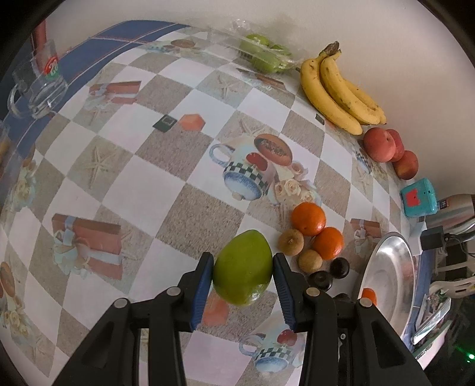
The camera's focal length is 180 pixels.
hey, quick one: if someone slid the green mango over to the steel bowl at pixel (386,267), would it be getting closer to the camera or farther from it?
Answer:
farther
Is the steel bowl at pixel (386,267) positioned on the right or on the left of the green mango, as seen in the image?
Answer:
right
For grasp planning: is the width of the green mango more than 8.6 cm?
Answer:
No
